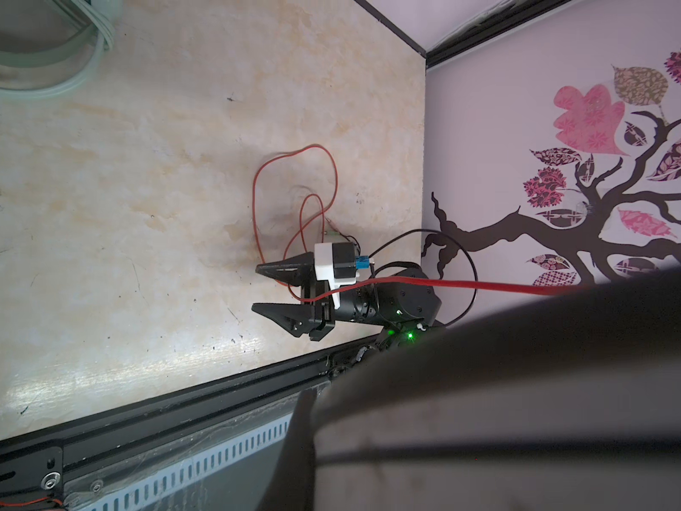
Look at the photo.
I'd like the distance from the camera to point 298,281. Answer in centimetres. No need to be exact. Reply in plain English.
Point 298,281 sits 42 centimetres from the camera.
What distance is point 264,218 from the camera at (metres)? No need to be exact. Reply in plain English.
In this image, the depth of point 264,218 is roughly 0.48 metres.
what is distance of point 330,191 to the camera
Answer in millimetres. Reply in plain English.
From the lens, point 330,191 is about 586 millimetres away.
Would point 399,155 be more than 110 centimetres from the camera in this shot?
No
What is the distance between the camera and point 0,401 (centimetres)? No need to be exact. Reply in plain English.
Point 0,401 sits 28 centimetres from the camera.
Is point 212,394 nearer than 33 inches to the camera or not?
Yes
